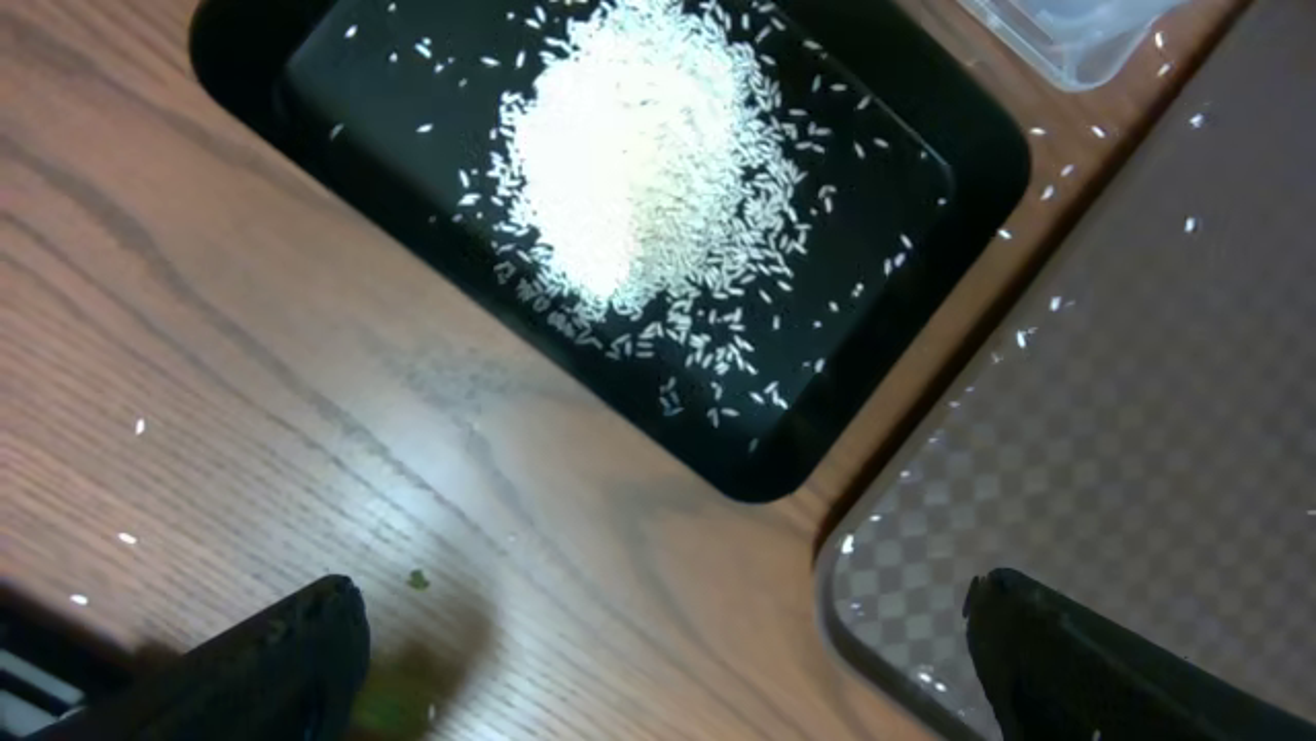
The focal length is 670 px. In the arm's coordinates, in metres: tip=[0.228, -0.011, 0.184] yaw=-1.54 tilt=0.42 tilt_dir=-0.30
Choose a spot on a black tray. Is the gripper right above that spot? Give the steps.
Black tray: pixel (350, 91)
Spot straight below the gripper: (594, 424)
Offset right in the image ~ -0.098 m
Offset up in the image ~ 0.133 m
Image right, in the arm's axes = (cos(yaw), sin(yaw)) = (cos(-1.54), sin(-1.54)) = (0.031, -1.000)
Image up, in the arm's axes = (-sin(yaw), cos(yaw)) = (1.000, 0.031)
Move = offset right * image right + offset up * image up = -0.098 * (0.031, -1.000) + 0.133 * (1.000, 0.031) = (0.130, 0.102) m
New position = tip + move = (0.228, -0.011) + (0.130, 0.102) = (0.358, 0.091) m
Distance to move = sqrt(0.130**2 + 0.102**2) = 0.165 m
Lined up (within 0.02 m)? 0.165 >= 0.02, so no
